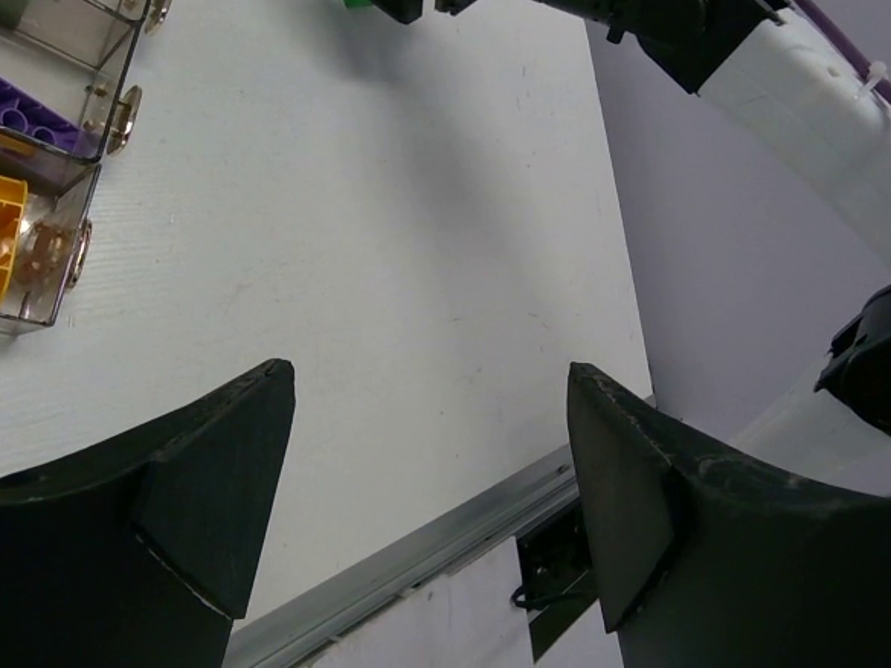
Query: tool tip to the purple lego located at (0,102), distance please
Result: Around 277 millimetres, I'd say.
